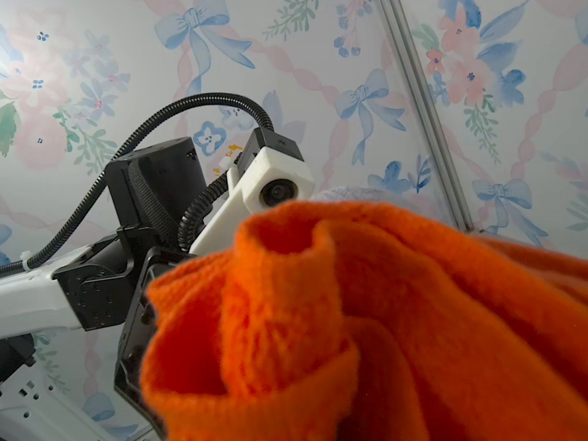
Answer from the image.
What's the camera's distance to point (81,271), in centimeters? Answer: Along the camera's viewing axis, point (81,271) is 28.6 cm out.
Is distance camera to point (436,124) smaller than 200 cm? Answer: Yes
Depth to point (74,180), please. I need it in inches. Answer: The distance from the camera to point (74,180) is 24.9 in.
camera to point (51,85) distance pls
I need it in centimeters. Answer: Along the camera's viewing axis, point (51,85) is 58.8 cm out.
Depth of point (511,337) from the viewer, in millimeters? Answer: The depth of point (511,337) is 65 mm.
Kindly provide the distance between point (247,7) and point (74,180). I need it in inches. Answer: The distance from point (247,7) to point (74,180) is 17.6 in.
